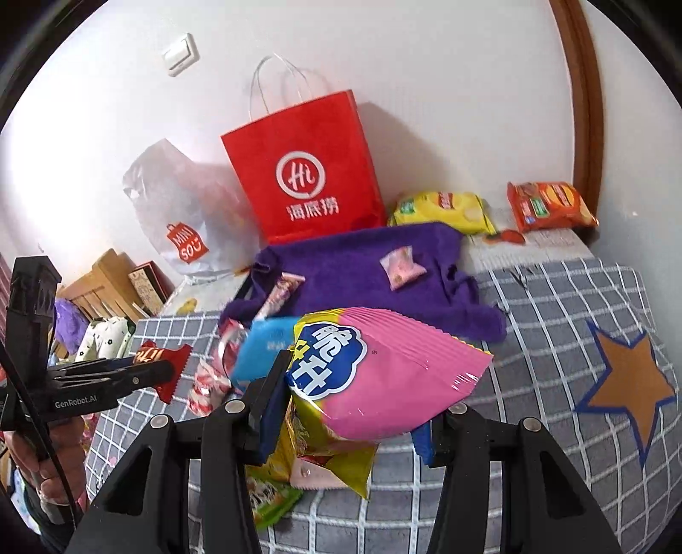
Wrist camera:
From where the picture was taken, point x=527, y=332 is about 24.7 centimetres away.
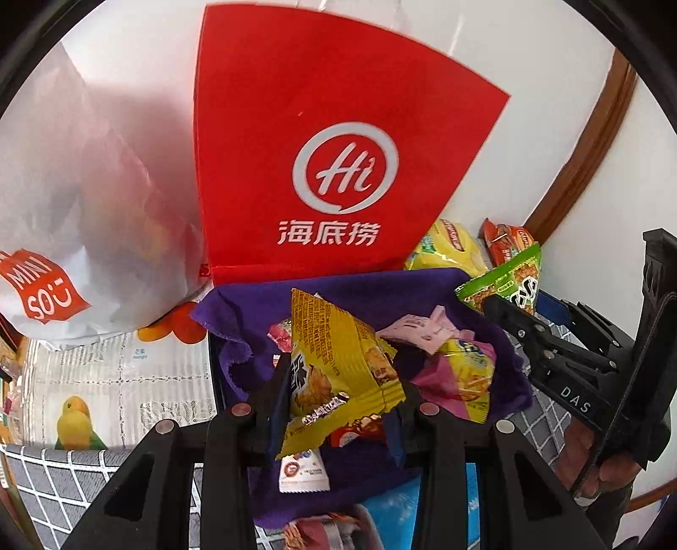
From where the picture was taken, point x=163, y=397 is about 18.8 centimetres away.
